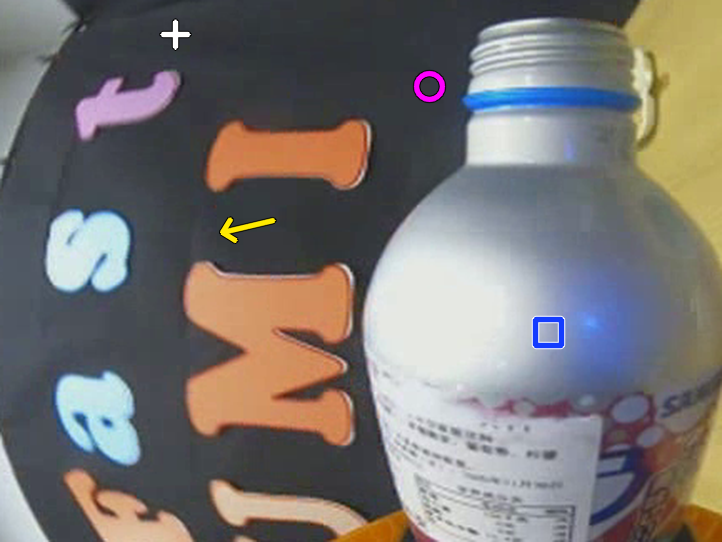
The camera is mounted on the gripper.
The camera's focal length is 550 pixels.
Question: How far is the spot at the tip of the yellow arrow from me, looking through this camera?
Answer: About 799 mm.

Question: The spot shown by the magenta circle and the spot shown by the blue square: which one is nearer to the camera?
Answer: The spot shown by the blue square.

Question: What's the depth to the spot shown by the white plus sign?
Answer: About 830 mm.

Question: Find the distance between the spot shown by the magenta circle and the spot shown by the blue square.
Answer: About 749 mm.

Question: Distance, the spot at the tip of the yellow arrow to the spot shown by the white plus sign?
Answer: About 422 mm.

